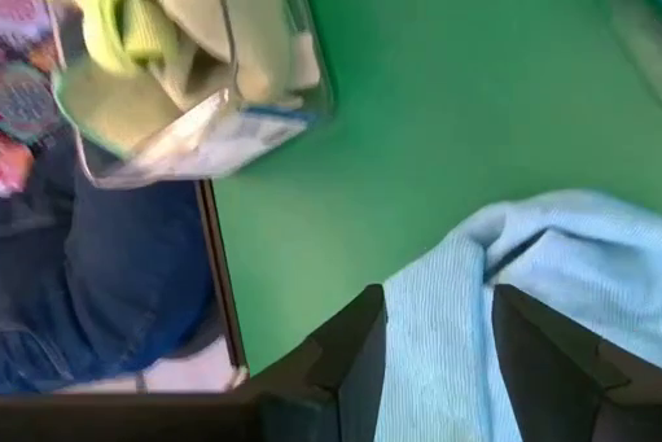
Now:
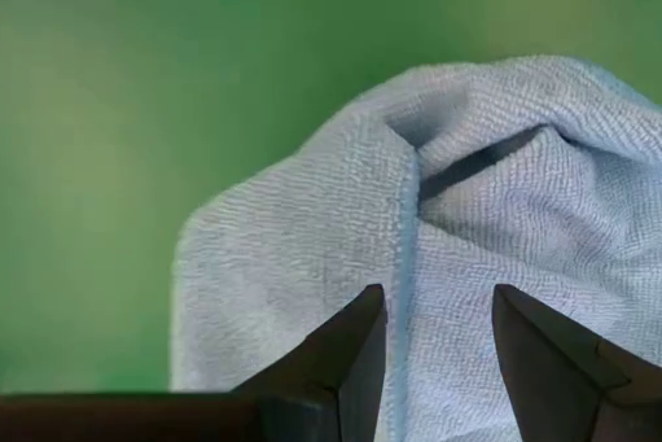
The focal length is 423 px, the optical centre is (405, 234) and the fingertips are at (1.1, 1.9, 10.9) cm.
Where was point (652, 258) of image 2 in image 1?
out of view
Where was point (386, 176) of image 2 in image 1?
[465, 264]
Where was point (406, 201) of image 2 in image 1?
[475, 277]
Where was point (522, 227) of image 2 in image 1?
[550, 289]
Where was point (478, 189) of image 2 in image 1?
[517, 266]
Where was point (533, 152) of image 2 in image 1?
[544, 243]
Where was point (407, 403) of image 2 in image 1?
[491, 410]
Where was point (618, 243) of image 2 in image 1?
[637, 302]
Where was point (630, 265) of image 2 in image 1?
[656, 319]
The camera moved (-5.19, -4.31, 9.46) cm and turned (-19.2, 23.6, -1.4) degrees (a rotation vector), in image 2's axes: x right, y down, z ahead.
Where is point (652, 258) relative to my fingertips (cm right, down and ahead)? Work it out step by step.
Match in image 1: out of view, so can't triangulate
Depth ≈ 15.0 cm
Right of the camera = (x - centre x) * depth / focal length = (652 - 405) * 15.0 / 423 = 8.8 cm
Down from the camera = (y - centre y) * depth / focal length = (258 - 234) * 15.0 / 423 = 0.9 cm
Offset = (right, down, depth) - fingertips = (8.8, 0.9, 15.0) - (1.1, 1.9, 10.9) = (7.7, -1.0, 4.1) cm
Between the fingers? no
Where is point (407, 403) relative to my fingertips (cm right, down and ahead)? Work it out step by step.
Match in image 1: (491, 410)
Lens distortion: small
Without the rotation = (491, 410) rotated by (19.2, -23.6, 1.4) degrees = (310, 258)
Shift in y = 258 - 403 = -145 px
Pixels from centre = 258 - 234 = 24 px
Depth = (focal length * move down - pixels from centre * move ahead) / shift = (423 * (-4.31) - 24 * 9.46) / (-145) = (-1823.13 - 227.04) / (-145) = -2050.17 / (-145) = 14.1 cm
Right of the camera = (x - centre x) * depth / focal length = (407 - 405) * 14.1 / 423 = 0.1 cm
Down from the camera = (y - centre y) * depth / focal length = (403 - 234) * 14.1 / 423 = 5.6 cm
Offset = (right, down, depth) - fingertips = (0.1, 5.6, 14.1) - (1.1, 1.9, 10.9) = (-1.0, 3.7, 3.2) cm
Between the fingers? no
